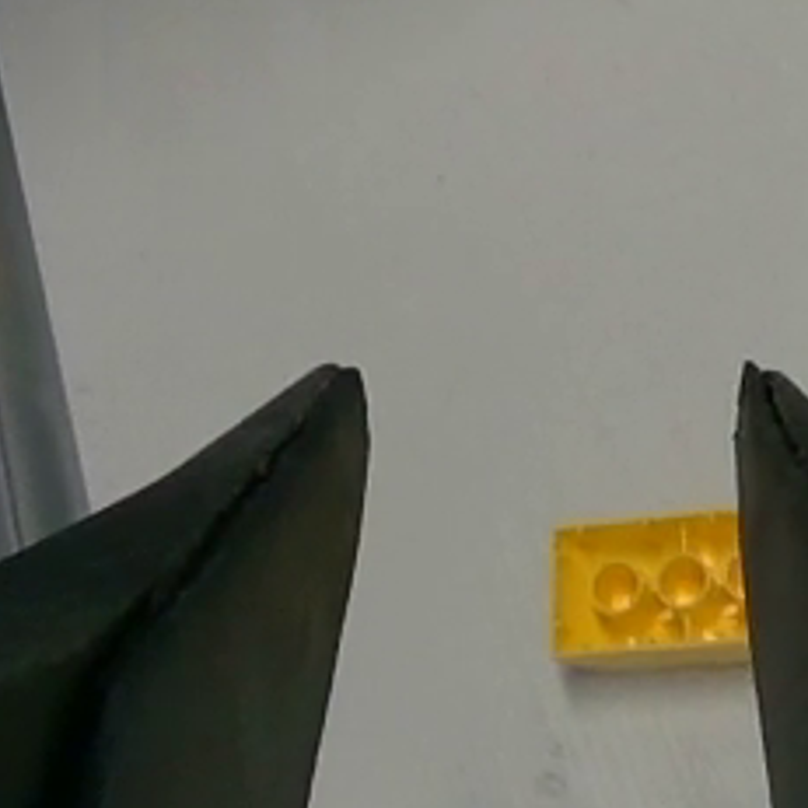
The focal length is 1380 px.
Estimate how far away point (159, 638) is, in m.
0.083
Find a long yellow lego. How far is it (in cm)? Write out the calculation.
Position in the image: (648, 596)
Opposite edges: (643, 522), (651, 665)
Span in pixels = √((651 - 643)² + (665 - 522)²) = 143 px
Actual span ≈ 3.3 cm
Depth = focal length · actual span / span in pixels = 1380 · 3.3 / 143 = 31.8 cm
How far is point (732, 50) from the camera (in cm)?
40.4
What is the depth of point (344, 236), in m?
0.417
